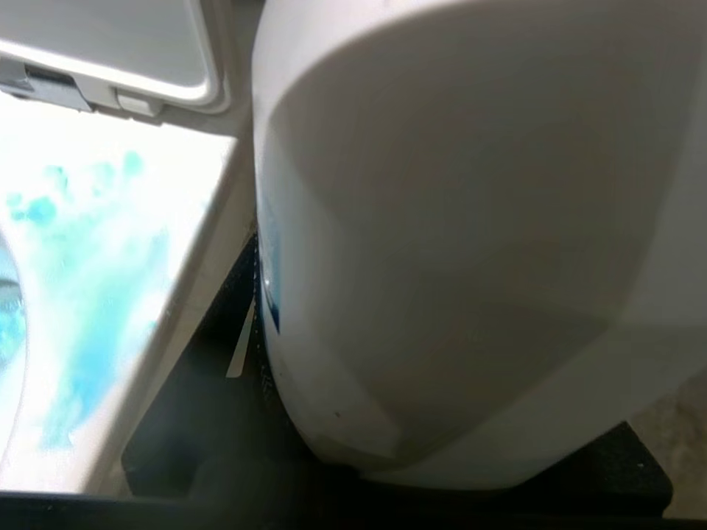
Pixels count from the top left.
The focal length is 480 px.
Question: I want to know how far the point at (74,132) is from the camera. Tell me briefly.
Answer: Looks like 272 mm.

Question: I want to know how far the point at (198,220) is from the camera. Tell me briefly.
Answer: Looks like 279 mm.

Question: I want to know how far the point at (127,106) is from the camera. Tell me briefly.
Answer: Looks like 264 mm.

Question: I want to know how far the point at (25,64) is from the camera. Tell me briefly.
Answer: Looks like 249 mm.

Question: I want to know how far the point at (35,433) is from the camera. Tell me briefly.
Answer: Looks like 244 mm.

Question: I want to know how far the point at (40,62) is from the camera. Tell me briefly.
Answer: Looks like 241 mm.

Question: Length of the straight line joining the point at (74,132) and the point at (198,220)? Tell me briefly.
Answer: Just about 91 mm.

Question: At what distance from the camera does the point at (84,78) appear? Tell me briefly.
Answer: It's about 246 mm away.

